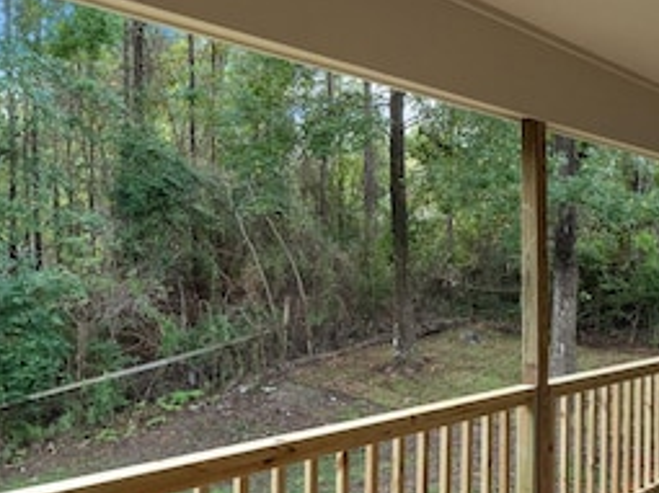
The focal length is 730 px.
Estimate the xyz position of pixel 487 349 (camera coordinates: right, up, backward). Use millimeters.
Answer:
(2236, -1445, -9973)

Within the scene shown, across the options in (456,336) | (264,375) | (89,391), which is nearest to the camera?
(89,391)

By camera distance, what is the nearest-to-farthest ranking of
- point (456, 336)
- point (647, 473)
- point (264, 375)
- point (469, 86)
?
point (469, 86)
point (647, 473)
point (264, 375)
point (456, 336)

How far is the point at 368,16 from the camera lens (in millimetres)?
2395

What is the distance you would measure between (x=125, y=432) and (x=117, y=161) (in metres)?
2.72

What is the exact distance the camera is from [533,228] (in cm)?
314

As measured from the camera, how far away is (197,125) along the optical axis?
8.42 m

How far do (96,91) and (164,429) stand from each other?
3.48 metres

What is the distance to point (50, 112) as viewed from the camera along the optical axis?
737 cm

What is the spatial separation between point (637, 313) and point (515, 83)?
9207 mm

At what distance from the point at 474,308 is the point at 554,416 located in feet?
24.1

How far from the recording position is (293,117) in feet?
28.6

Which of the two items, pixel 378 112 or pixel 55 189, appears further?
pixel 378 112

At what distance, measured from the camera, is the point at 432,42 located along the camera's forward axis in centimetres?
262

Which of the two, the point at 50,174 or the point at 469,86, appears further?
the point at 50,174

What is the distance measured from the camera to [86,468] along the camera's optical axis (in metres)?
6.55

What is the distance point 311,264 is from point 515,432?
237 inches

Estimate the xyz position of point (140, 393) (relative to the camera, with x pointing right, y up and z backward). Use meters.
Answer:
(-1.84, -1.48, -7.57)

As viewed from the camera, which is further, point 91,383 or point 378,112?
point 378,112

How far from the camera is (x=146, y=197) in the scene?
25.7 feet

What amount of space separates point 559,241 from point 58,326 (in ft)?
18.2

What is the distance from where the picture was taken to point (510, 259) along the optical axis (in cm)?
993

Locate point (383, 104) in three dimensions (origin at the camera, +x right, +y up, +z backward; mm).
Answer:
(725, 1782, -9162)
